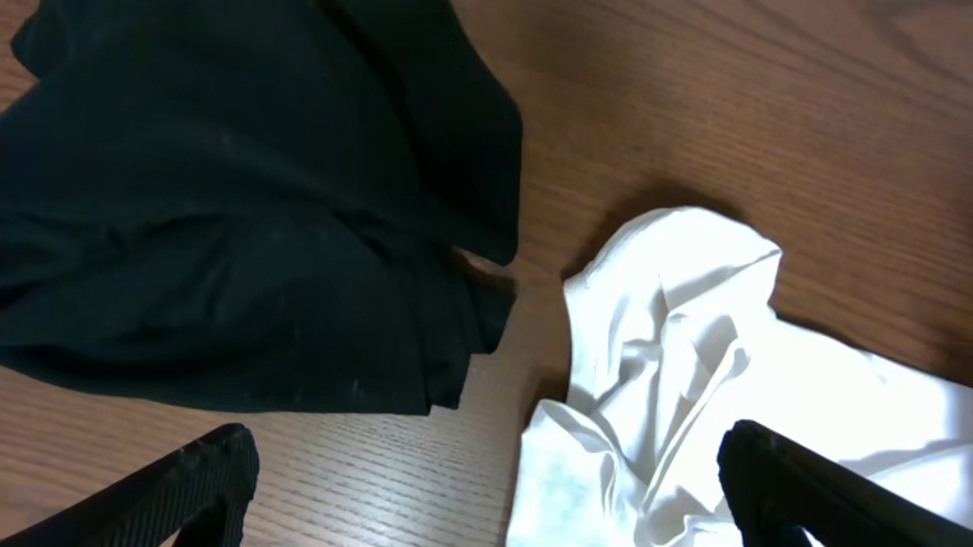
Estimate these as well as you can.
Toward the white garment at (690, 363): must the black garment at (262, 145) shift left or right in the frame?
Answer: right
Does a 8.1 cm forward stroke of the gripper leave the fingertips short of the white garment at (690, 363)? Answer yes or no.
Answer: yes
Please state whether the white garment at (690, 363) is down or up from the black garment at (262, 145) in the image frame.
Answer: down
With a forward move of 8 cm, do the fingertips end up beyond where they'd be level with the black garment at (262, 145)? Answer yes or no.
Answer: no
